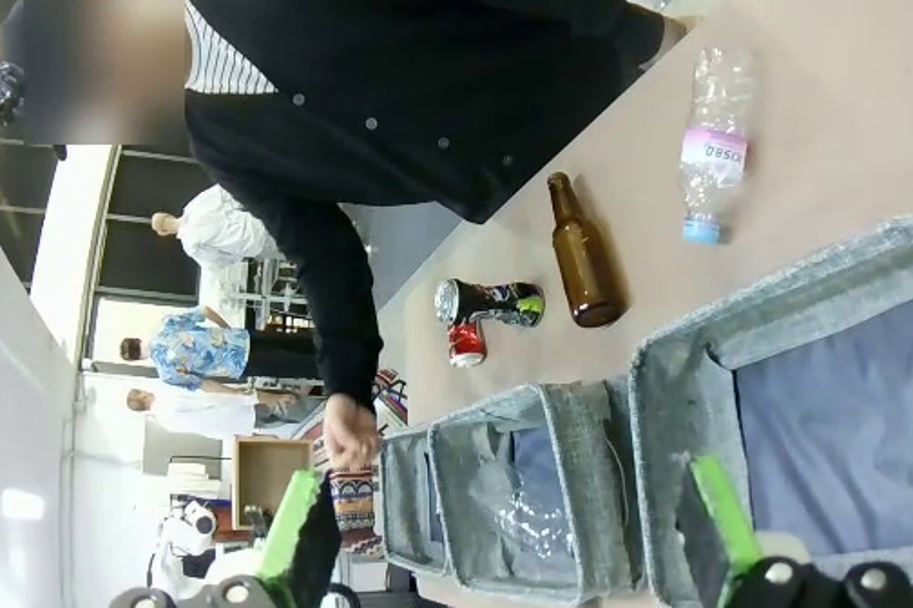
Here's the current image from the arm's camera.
<question>Is the brown bottle seen at (589, 277)'s width bigger than 7.6 cm?</question>
<answer>no</answer>
<question>Calculate the distance from the dark can seen at (461, 303) to the red can seen at (468, 348). Give it in cm.</question>
<answer>~14.7 cm</answer>
<question>For the dark can seen at (461, 303) and the red can seen at (468, 348), whose distance to the camera is larger?</question>
<answer>the red can</answer>
